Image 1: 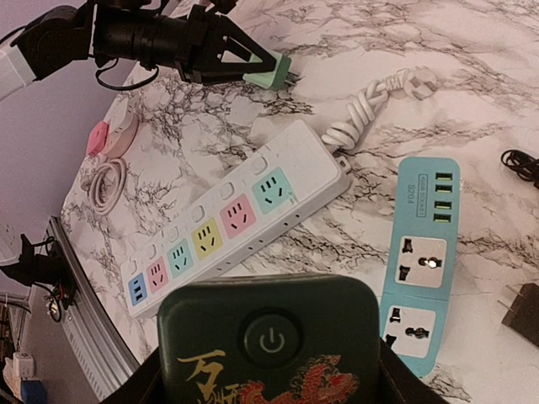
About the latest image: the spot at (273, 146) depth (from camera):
27.4 centimetres
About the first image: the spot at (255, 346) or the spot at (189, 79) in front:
the spot at (255, 346)
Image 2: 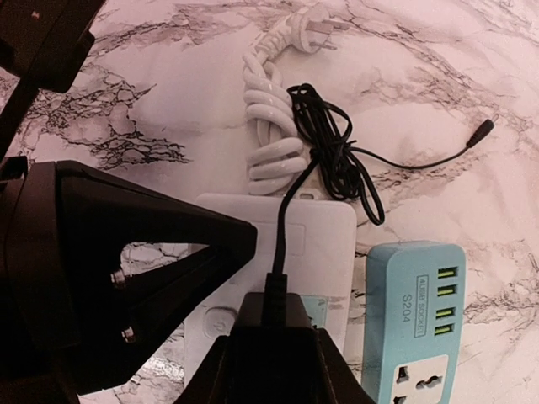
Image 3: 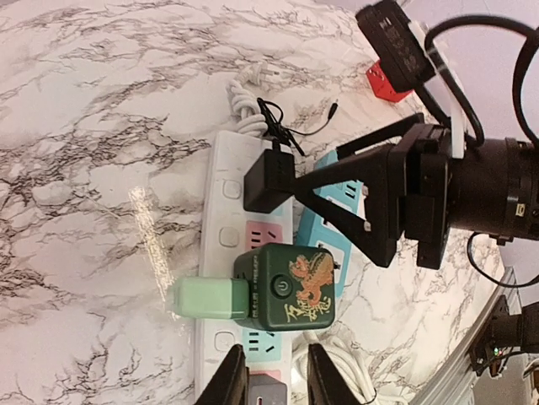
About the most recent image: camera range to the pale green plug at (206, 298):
16.4 centimetres
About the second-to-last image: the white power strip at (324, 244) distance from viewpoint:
12.8 centimetres
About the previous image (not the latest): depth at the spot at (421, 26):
17.1 centimetres
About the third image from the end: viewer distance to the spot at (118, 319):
37.7 centimetres
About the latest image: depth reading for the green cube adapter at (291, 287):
17.1 centimetres
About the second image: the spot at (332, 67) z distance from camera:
16.8 centimetres
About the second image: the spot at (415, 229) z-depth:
15.8 centimetres
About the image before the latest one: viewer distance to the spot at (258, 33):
17.2 centimetres
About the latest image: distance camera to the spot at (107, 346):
18.4 centimetres
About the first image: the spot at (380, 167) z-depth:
24.4 centimetres
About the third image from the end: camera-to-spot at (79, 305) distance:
45.5 centimetres
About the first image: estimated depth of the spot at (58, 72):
53.6 centimetres
